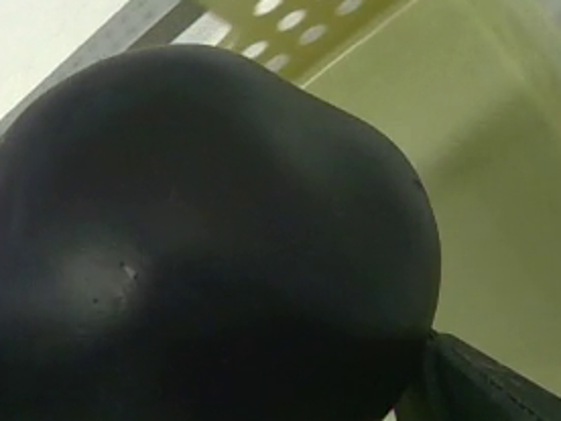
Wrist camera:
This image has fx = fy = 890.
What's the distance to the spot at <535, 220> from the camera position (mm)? 276
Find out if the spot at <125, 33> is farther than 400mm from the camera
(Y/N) N
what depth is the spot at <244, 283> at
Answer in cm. 11.4
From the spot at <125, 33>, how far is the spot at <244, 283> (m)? 0.146
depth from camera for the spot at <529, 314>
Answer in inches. 10.8
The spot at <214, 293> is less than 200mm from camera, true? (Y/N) Y
